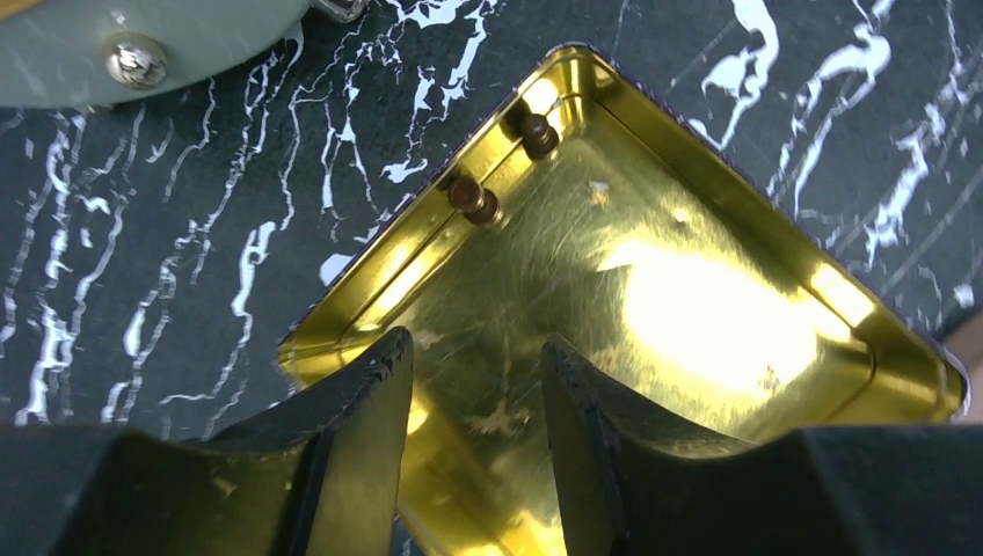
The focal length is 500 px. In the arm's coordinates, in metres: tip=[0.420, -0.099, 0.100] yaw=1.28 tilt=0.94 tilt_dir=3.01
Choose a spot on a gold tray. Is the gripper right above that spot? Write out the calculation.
Gold tray: pixel (633, 254)
Where the gripper would land: (513, 330)
Offset right in the picture ≈ 0.052 m
Offset up in the picture ≈ 0.032 m
Picture right, in the arm's axes = (cos(yaw), sin(yaw)) = (cos(1.28), sin(1.28)) = (0.287, 0.958)
Picture up, in the arm's axes = (-sin(yaw), cos(yaw)) = (-0.958, 0.287)
Move = offset right × picture right + offset up × picture up = 0.052 × (0.287, 0.958) + 0.032 × (-0.958, 0.287) = (-0.016, 0.059) m
New position = tip + move = (0.420, -0.099) + (-0.016, 0.059) = (0.404, -0.040) m
Distance to move = √((-0.016)² + 0.059²) = 0.061 m
Lined up (within 0.02 m)? 0.061 ≥ 0.02, so no
